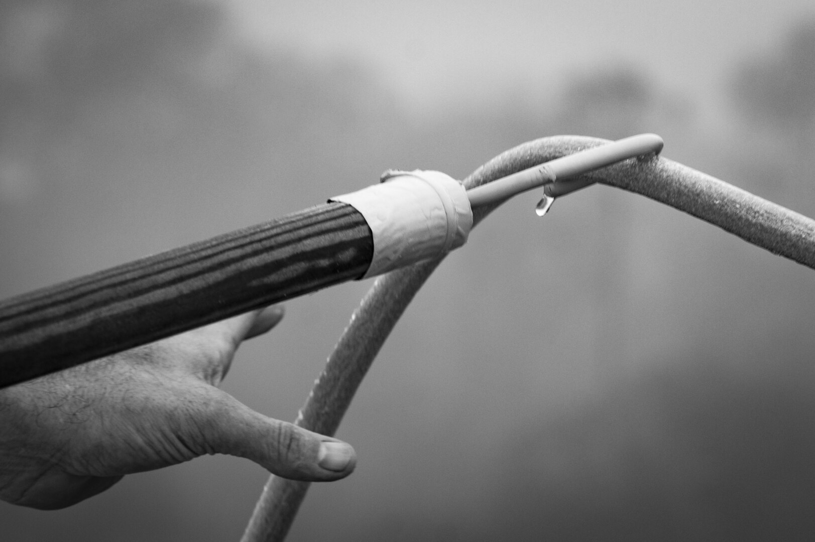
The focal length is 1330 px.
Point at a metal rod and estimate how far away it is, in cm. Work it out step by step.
Position in the image: (565, 168)
Opposite edges: (470, 199), (661, 138)
Apparent span = √((661 - 470)² + (199 - 138)²) = 201 px
Actual span ≈ 8.0 cm
Depth = focal length · actual span / apparent span = 1330 · 8.0 / 201 = 52.9 cm
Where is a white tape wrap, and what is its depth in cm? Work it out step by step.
Position in the image: (413, 218)
Opposite edges: (329, 199), (469, 208)
Apparent span = √((469 - 329)² + (208 - 199)²) = 140 px
Actual span ≈ 5.4 cm
Depth = focal length · actual span / apparent span = 1330 · 5.4 / 140 = 51.3 cm
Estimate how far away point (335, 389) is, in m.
0.672
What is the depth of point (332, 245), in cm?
48.8
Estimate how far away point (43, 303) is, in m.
0.451
